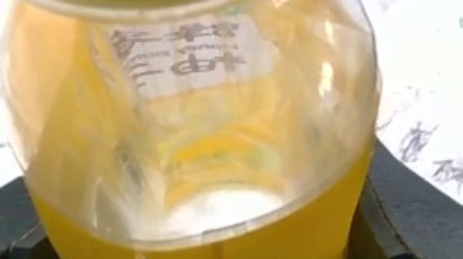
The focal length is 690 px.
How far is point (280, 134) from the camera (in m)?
0.078
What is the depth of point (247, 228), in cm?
8.0
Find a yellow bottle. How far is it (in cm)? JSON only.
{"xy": [194, 113], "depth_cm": 7.3}
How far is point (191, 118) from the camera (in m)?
0.073
